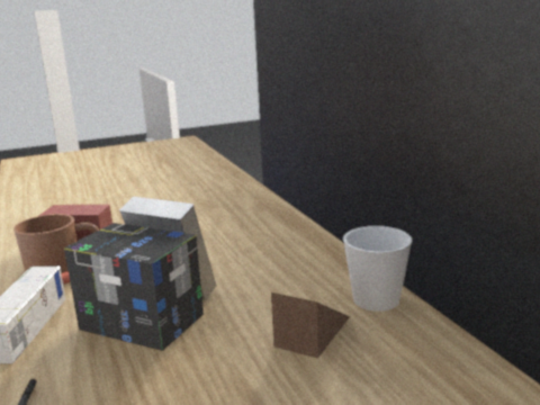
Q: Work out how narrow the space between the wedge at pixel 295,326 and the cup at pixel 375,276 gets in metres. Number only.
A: 0.024
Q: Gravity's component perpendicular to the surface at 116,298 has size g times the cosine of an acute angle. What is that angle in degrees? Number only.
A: 90
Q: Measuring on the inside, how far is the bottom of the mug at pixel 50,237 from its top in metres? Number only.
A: 0.064
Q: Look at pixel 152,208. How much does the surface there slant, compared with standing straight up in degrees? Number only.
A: 73
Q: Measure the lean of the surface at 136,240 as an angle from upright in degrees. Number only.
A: 90
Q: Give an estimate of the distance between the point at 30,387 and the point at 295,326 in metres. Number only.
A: 0.268
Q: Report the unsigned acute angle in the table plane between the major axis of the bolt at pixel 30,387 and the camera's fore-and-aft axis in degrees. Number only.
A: 4
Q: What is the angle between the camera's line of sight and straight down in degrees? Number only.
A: 71
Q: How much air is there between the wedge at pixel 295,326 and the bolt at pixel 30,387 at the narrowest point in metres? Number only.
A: 0.243
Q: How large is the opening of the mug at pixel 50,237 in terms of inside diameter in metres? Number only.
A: 0.076
